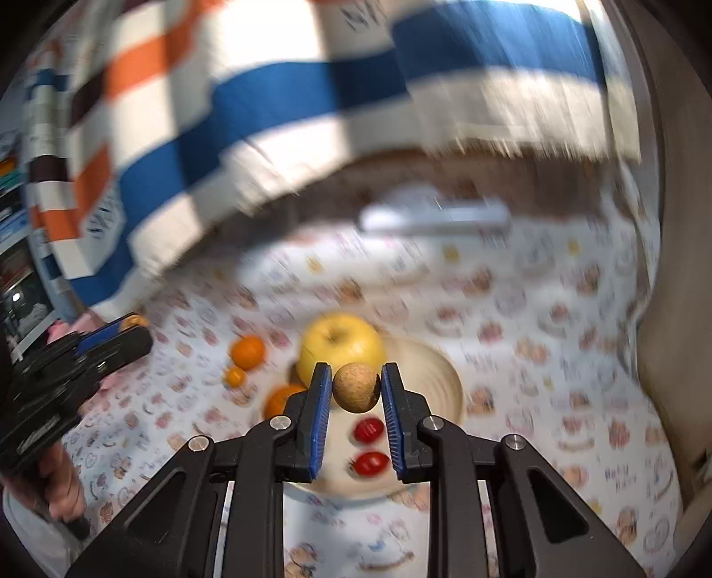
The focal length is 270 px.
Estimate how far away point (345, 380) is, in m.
0.12
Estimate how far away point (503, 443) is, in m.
0.07
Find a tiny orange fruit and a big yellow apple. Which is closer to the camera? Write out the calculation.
Tiny orange fruit: pixel (248, 350), depth ≈ 32.7 cm
Big yellow apple: pixel (337, 340), depth ≈ 24.6 cm
Compare the depths: 24.6 < 32.7
Closer: big yellow apple
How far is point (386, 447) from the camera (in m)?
0.21
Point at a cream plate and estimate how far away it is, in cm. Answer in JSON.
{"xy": [428, 374], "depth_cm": 27.0}
